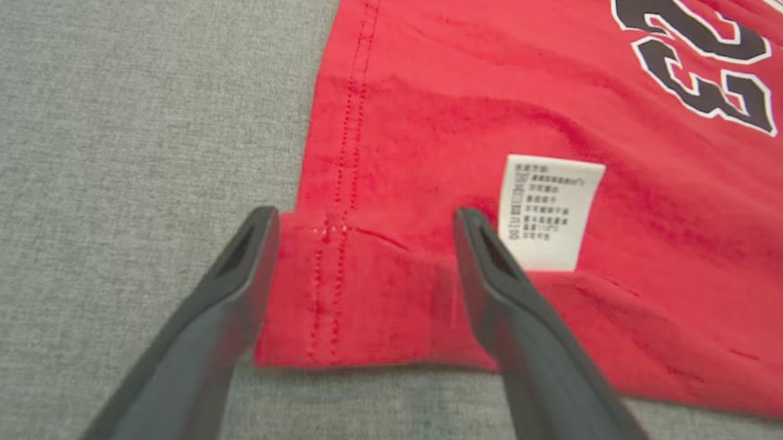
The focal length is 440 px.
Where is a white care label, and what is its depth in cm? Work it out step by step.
Pixel: (547, 183)
Opposite edges: (540, 270), (555, 159)
Size in pixels = sqrt((555 - 540)**2 + (270 - 159)**2) = 112 px
Real size ~ 3.0 cm
Depth = focal length * real size / size in pixels = 440 * 3.0 / 112 = 11.8 cm
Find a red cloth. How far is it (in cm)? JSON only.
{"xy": [737, 302], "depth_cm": 14.0}
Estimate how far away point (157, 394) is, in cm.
6.1
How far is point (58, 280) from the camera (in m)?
0.108
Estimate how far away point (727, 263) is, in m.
0.146
